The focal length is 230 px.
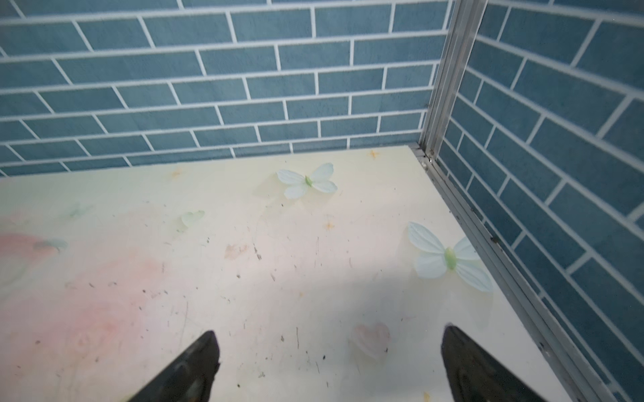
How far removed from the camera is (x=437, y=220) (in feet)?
1.075

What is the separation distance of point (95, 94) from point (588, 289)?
74.2cm

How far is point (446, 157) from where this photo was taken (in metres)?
0.477

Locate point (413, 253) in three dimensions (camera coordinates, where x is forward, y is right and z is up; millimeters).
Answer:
(292, 110, -52)

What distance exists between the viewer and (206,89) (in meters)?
0.401

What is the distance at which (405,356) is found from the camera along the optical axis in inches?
8.41

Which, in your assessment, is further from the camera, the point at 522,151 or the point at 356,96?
the point at 356,96

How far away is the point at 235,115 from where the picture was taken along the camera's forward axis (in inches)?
17.21

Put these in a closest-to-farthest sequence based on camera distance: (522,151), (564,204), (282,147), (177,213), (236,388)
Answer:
(236,388) < (564,204) < (522,151) < (177,213) < (282,147)

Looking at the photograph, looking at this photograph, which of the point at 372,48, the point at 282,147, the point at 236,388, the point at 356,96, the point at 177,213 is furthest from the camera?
the point at 282,147

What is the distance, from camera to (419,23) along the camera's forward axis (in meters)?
0.370

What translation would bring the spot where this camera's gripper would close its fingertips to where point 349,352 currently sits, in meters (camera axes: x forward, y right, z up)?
(0.122, 0.022, -0.077)

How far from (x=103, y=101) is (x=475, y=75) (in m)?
0.640

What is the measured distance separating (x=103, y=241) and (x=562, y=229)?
59.2 centimetres

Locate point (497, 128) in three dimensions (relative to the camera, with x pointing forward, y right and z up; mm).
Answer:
(339, 255, 115)

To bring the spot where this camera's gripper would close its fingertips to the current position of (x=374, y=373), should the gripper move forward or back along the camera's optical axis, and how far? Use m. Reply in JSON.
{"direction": "forward", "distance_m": 0.111}

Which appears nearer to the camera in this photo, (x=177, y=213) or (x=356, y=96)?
(x=177, y=213)

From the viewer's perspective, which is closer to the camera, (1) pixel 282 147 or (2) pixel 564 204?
(2) pixel 564 204

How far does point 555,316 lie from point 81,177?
784 millimetres

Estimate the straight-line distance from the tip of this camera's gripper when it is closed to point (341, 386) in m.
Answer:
0.142

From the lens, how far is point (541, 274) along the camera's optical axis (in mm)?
290

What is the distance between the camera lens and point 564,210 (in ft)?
0.836

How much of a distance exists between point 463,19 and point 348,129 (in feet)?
0.802

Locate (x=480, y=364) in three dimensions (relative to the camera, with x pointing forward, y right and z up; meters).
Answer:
(0.071, 0.048, -0.045)

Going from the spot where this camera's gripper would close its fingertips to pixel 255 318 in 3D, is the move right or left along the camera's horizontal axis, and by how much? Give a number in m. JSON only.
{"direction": "left", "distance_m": 0.076}

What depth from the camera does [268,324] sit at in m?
0.237

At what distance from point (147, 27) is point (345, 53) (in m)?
0.305
